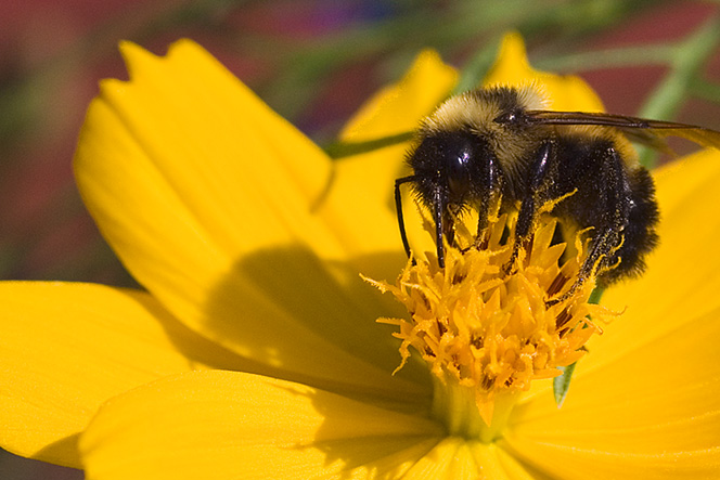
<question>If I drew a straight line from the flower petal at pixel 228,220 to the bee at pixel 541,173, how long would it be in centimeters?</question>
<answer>1.6 centimeters</answer>
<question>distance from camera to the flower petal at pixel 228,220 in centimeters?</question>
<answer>7.1 centimeters</answer>
